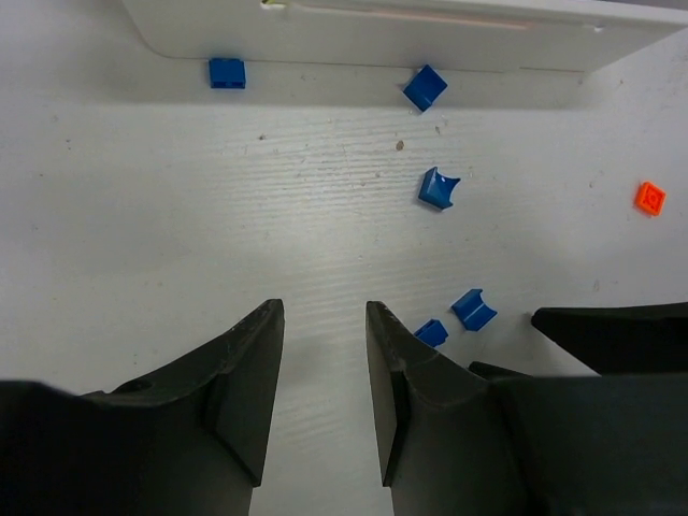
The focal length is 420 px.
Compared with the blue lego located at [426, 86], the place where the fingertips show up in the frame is lower.
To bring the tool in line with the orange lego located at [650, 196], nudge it right.
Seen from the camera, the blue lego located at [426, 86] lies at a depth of 220 mm.
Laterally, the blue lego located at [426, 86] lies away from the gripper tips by 48 mm right.
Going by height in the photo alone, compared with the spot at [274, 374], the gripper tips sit higher.
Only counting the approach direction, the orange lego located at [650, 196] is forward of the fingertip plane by 114 mm.
